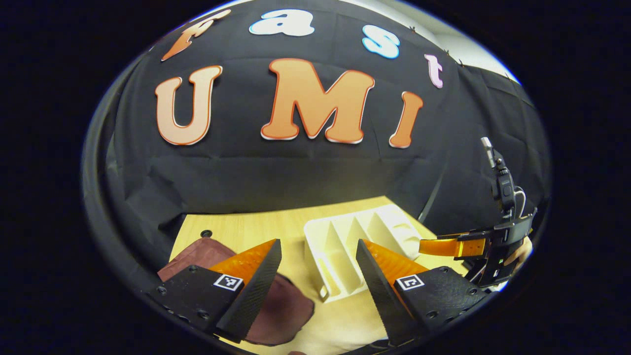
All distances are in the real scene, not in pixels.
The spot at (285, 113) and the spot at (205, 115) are 25.9cm apart.
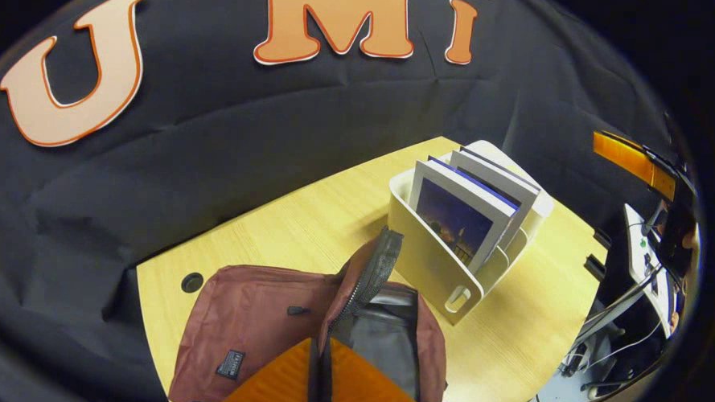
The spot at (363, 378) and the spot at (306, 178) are 61.5cm apart.
